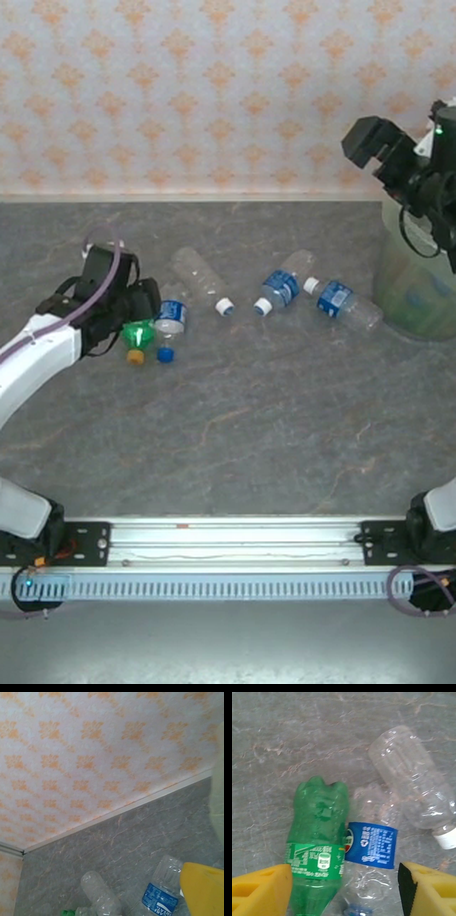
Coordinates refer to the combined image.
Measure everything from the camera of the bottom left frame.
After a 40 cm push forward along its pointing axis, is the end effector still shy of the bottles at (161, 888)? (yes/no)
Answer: No.
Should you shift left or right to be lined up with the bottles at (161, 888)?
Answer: Right.
